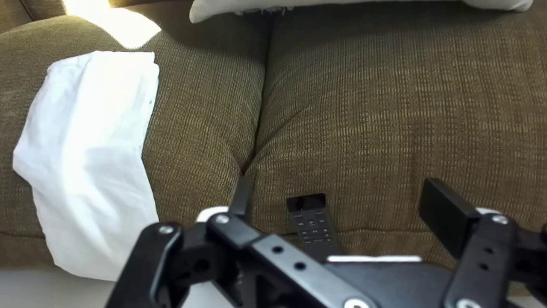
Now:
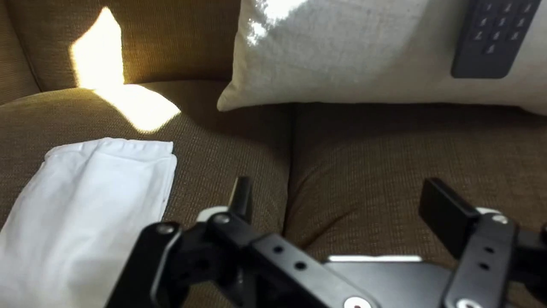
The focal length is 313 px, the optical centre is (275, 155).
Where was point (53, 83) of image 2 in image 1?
[44, 11]
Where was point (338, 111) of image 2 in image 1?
[306, 21]
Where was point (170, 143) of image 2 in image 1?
[151, 53]
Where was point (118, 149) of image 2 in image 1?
[107, 60]
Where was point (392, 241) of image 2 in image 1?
[339, 124]
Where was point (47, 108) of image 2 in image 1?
[42, 33]
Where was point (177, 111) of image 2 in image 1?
[159, 29]
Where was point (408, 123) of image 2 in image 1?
[365, 26]
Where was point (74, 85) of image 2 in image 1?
[63, 13]
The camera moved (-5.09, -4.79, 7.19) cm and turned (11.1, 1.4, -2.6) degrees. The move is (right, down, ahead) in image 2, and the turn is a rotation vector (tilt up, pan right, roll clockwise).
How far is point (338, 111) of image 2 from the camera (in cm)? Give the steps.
In image 1: (306, 21)
Lens distortion: small
With the camera's turn undone = (306, 21) rotated by (-11.1, -1.4, 2.6) degrees = (301, 89)
Shift in x = 301 - 338 = -37 px
Pixels from centre = 301 - 275 = 26 px
Depth = (focal length * move right - pixels from centre * move ahead) / shift = (313 * (-5.09) - 26 * 7.19) / (-37) = (-1593.17 - 186.94) / (-37) = -1780.11 / (-37) = 48.1 cm
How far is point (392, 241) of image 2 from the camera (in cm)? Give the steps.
In image 1: (339, 124)
Lens distortion: small
With the camera's turn undone = (339, 124) rotated by (-11.1, -1.4, 2.6) degrees = (331, 188)
Shift in x = 331 - 392 = -61 px
Pixels from centre = 331 - 275 = 56 px
Depth = (focal length * move right - pixels from centre * move ahead) / shift = (313 * (-5.09) - 56 * 7.19) / (-61) = (-1593.17 - 402.64) / (-61) = -1995.81 / (-61) = 32.7 cm
